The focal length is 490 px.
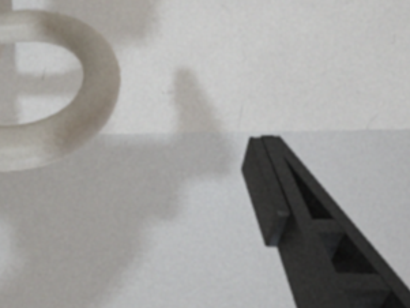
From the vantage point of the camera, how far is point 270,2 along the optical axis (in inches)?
6.95

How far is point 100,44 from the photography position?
128 mm

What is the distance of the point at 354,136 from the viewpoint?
22.8 centimetres

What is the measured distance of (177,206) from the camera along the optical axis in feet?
0.797

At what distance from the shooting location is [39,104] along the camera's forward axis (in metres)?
0.189

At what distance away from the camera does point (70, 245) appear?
0.253 meters
